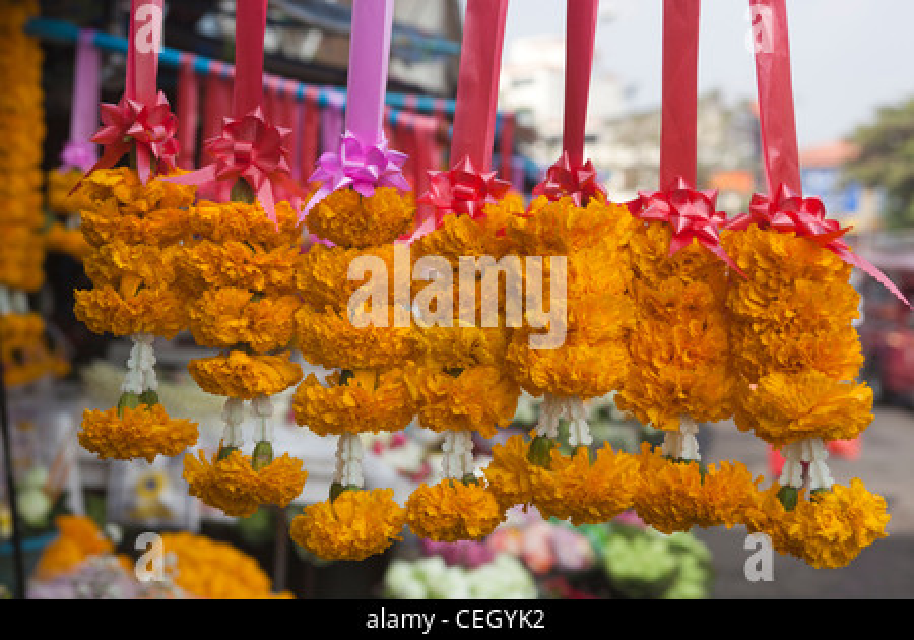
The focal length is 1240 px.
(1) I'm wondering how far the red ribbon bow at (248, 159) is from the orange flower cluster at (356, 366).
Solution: ~13.2 cm
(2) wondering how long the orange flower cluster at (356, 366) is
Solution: ~19.5 cm
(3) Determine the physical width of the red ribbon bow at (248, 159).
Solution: ~6.7 cm
